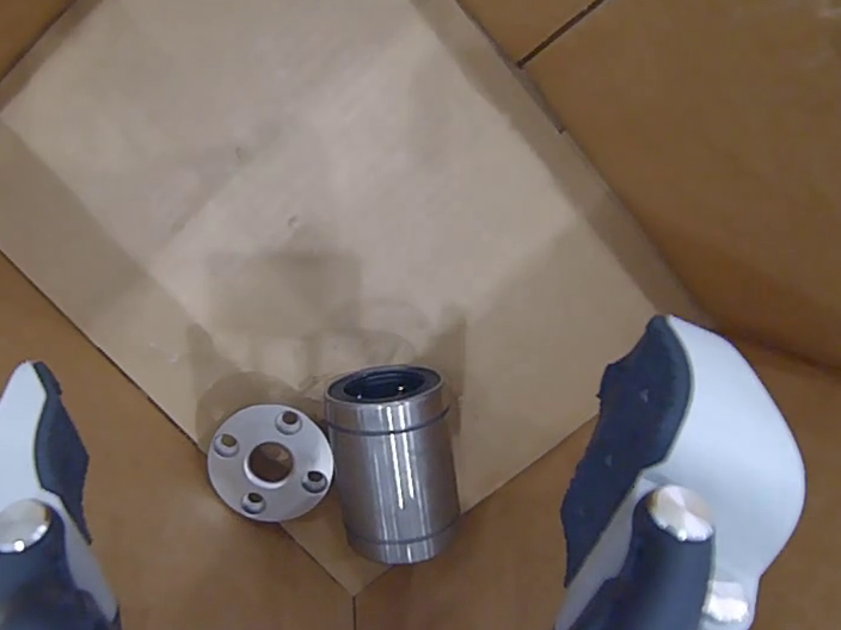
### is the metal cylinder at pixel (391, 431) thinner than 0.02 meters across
No.

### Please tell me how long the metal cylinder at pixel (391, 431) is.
~0.082 meters.

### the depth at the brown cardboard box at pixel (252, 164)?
~0.245 meters.

